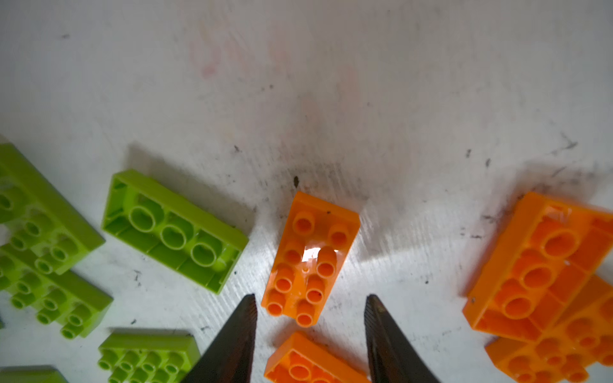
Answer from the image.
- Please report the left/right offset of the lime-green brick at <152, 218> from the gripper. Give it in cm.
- 8.3 cm left.
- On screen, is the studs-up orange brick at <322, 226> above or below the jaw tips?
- Above.
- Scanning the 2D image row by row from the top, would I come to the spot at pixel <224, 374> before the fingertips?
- No.
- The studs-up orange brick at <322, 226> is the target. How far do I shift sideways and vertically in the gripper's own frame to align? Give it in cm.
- 0.4 cm right and 3.1 cm up.
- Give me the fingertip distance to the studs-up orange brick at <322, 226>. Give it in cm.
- About 3.5 cm.
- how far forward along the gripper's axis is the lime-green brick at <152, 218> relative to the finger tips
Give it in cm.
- About 2.8 cm.
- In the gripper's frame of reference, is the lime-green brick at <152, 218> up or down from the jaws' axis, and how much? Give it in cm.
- 2.5 cm up.
